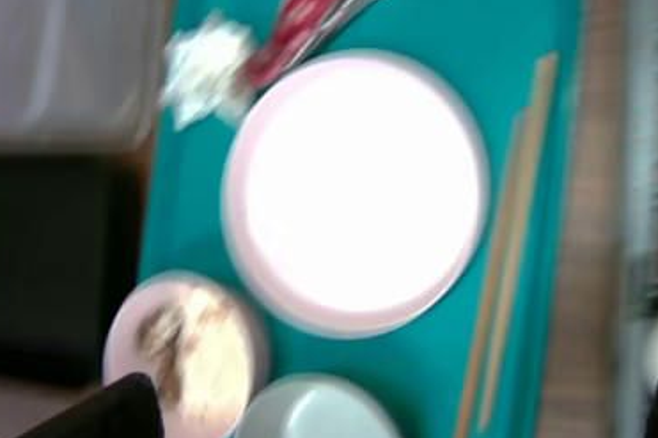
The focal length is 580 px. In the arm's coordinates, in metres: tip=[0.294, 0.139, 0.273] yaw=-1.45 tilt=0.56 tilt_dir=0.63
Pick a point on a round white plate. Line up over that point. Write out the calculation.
Round white plate: at (357, 183)
Going straight down, the gripper lands at: (531, 275)
Error right in the image ≈ -0.117 m
Error up in the image ≈ 0.059 m
Image right, in the arm's axes = (cos(yaw), sin(yaw)) = (cos(-1.45), sin(-1.45)) = (0.121, -0.993)
Image up, in the arm's axes = (-sin(yaw), cos(yaw)) = (0.993, 0.121)
Move = error right × image right + error up × image up = -0.117 × (0.121, -0.993) + 0.059 × (0.993, 0.121) = (0.044, 0.123) m
Goal = tip + move = (0.294, 0.139) + (0.044, 0.123) = (0.338, 0.262) m
Length of the move = √(0.044² + 0.123²) = 0.131 m
Lined up to begin with (within 0.02 m)? 0.131 ≥ 0.02, so no
